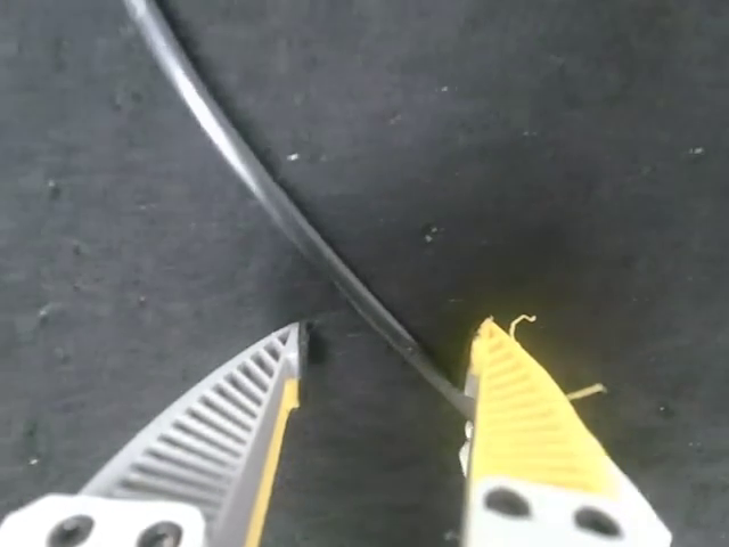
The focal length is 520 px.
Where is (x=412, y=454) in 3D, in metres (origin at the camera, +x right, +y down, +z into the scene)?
(0.015, 0.045, 0.126)

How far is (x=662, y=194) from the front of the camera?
0.102 metres

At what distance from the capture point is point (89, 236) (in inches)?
3.90

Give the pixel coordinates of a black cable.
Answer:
(263,188)

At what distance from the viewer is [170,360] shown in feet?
0.365

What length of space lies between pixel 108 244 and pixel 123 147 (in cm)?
1.9

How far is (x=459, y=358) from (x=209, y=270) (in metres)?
0.057

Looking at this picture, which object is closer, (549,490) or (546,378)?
(549,490)

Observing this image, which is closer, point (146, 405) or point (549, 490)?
point (549, 490)

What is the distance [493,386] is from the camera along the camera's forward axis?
0.331ft

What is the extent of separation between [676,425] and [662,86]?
8.2cm

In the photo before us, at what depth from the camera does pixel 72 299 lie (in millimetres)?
104

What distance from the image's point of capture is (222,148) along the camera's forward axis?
93 mm

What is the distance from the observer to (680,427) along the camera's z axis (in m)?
0.127

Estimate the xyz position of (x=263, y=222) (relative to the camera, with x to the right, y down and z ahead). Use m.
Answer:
(-0.017, -0.009, 0.099)

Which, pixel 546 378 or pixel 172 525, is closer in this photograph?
pixel 172 525

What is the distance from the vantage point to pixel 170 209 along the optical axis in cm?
9.8
